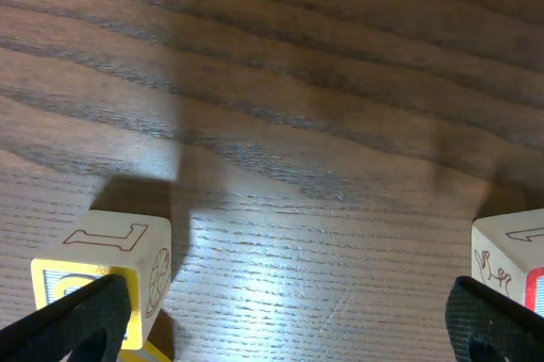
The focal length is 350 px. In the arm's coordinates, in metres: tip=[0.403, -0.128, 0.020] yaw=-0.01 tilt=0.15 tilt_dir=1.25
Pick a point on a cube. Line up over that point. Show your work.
Cube: at (117, 243)
Where the gripper would land: (278, 238)
Gap right in the image ≈ -0.050 m
Gap up in the image ≈ 0.007 m
Image right, in the arm's axes = (cos(yaw), sin(yaw)) = (cos(-0.01), sin(-0.01)) = (1.000, -0.010)
Image up, in the arm's axes = (-sin(yaw), cos(yaw)) = (0.010, 1.000)
Move = gap right * image right + gap up * image up = -0.050 * (1.000, -0.010) + 0.007 * (0.010, 1.000) = (-0.050, 0.007) m
Goal = tip + move = (0.403, -0.128) + (-0.050, 0.007) = (0.353, -0.121) m
Distance to move = sqrt((-0.050)^2 + 0.007^2) = 0.050 m
Lined up to begin with (within 0.02 m)? 0.050 >= 0.02, so no
